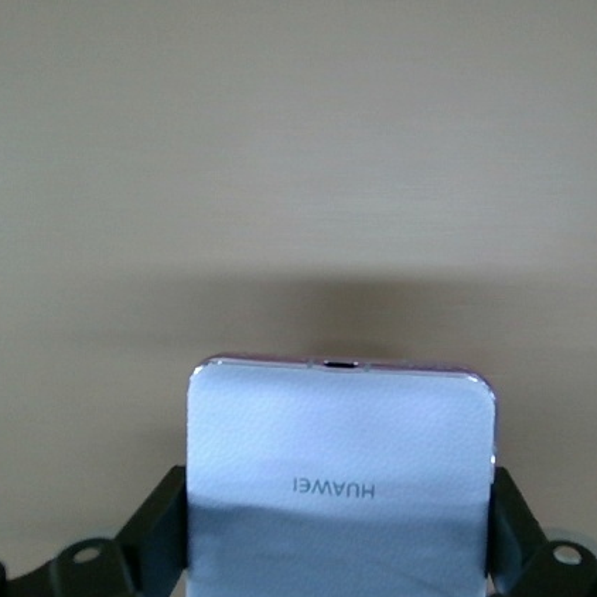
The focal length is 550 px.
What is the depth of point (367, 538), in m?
0.13
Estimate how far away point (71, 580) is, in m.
0.10
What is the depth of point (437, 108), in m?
0.21
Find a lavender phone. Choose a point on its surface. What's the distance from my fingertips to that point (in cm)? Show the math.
Where the fingertips would meet: pixel (339, 485), depth ≈ 16.4 cm
Lavender phone: pixel (338, 476), depth ≈ 13.1 cm
Forward = object depth - fingertip depth = 13.1 - 16.4 = -3.3 cm
Right of the fingertips ≈ 0.2 cm
Down from the fingertips ≈ -1.5 cm
Distance = sqrt(forward^2 + right^2 + down^2) = sqrt((-3.3)^2 + 0.2^2 + (-1.5)^2) = 3.6 cm
